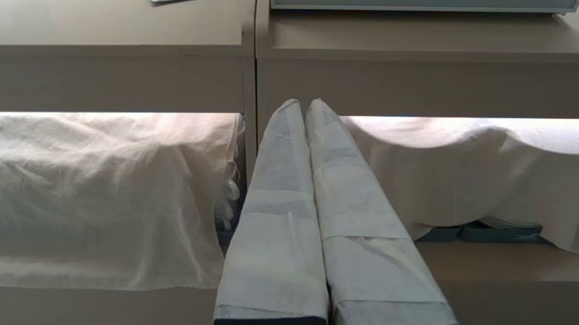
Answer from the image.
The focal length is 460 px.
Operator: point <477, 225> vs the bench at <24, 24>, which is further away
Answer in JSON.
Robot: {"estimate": "point <477, 225>"}
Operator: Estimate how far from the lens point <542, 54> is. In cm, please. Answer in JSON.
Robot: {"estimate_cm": 53.5}
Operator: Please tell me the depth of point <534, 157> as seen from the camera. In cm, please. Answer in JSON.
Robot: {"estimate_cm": 79.4}
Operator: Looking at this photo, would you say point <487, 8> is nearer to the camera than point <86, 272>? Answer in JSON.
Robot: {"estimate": true}
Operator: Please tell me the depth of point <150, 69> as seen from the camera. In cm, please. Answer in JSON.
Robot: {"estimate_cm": 53.3}
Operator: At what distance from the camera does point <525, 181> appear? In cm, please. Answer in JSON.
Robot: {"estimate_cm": 82.5}
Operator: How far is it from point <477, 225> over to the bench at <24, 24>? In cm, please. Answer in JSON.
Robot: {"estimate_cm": 84.6}
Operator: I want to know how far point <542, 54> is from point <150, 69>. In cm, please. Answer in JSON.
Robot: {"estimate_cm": 45.3}
